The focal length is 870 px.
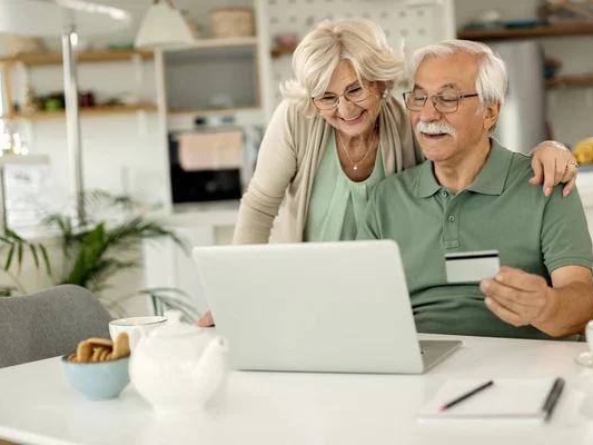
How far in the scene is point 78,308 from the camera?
198cm

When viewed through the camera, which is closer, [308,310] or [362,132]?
[308,310]

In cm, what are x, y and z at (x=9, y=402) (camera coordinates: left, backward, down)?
(46, -139, 29)

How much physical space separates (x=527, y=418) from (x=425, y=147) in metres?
1.01

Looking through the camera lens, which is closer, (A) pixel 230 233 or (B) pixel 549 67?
(A) pixel 230 233

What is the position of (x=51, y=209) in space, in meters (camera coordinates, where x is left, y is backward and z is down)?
(1.99, -7.12, -0.10)

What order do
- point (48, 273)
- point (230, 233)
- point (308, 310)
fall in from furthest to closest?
point (230, 233) → point (48, 273) → point (308, 310)

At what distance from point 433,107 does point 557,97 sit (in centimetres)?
570

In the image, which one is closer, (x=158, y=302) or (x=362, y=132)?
(x=362, y=132)

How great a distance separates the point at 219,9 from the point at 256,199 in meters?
4.60

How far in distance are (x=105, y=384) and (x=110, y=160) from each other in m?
6.03

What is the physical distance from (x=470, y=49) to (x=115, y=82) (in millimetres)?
5426

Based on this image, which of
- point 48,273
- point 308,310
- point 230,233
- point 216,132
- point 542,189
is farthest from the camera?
point 216,132

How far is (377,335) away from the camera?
4.49ft

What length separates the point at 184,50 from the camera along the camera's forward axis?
263 inches

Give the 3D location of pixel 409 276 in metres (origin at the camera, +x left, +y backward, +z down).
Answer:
(-0.26, -2.00, 0.12)

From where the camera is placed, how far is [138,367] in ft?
4.00

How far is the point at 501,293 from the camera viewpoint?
1.41m

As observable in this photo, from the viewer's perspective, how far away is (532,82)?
6.69 meters

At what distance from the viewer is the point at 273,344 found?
1443 mm

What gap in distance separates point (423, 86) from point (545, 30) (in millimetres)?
5395

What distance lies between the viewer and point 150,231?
374cm

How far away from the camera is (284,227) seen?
239cm
